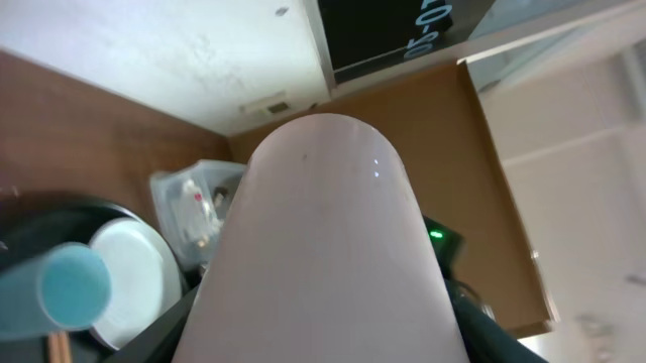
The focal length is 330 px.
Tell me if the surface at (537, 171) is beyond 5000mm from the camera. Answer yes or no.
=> no
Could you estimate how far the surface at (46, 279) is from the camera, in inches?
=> approximately 10.7in
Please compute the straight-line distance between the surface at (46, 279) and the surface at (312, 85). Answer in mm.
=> approximately 691mm
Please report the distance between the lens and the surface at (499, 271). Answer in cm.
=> approximately 95.0cm
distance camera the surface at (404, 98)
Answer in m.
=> approximately 0.961m
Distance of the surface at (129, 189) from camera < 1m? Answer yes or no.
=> yes
